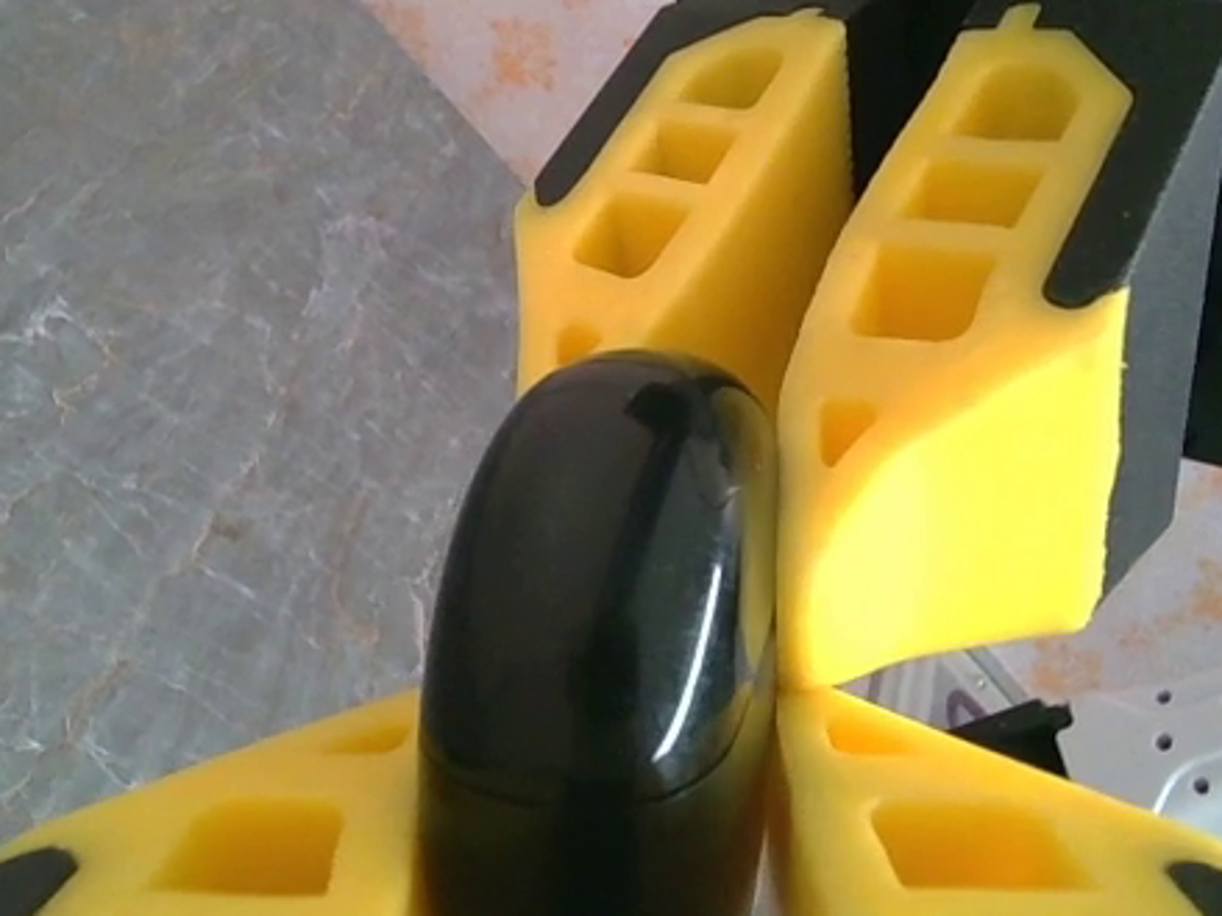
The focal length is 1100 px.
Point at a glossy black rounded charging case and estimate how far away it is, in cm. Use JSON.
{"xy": [597, 697], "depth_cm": 6.0}
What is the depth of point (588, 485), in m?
0.067
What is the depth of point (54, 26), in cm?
48.6
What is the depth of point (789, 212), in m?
0.116
